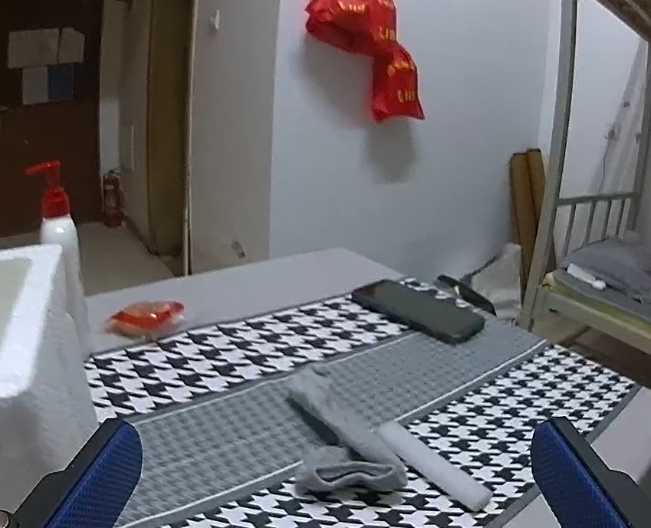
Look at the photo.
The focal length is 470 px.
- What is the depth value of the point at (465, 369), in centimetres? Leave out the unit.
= 46.1
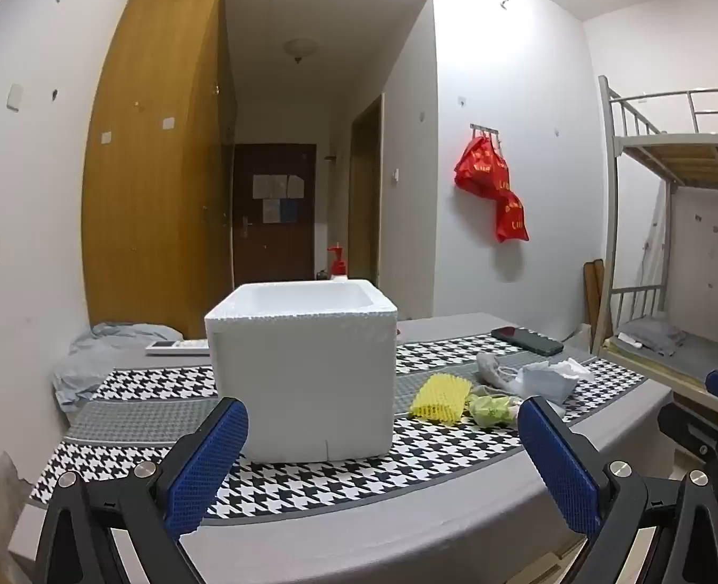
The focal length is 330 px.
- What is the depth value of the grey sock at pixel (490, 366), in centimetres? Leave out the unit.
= 46.3
